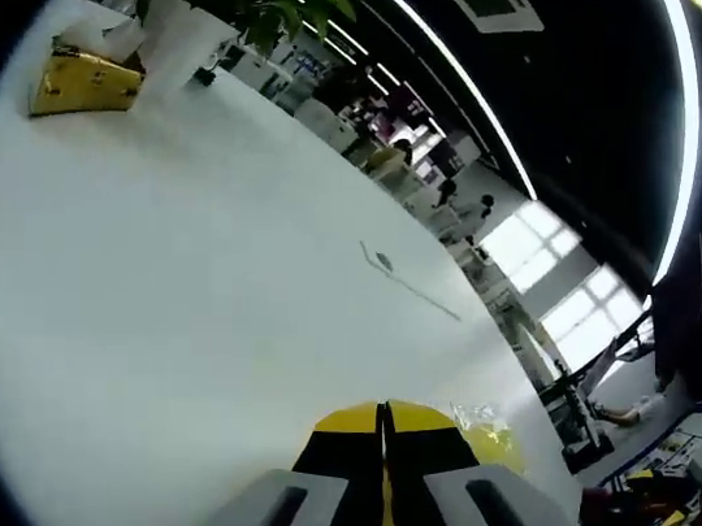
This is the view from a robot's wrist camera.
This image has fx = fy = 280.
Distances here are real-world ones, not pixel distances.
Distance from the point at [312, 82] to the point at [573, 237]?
My estimate is 524 cm.
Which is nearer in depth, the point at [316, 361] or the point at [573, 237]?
the point at [316, 361]
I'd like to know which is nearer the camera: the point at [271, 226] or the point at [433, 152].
Closer: the point at [271, 226]
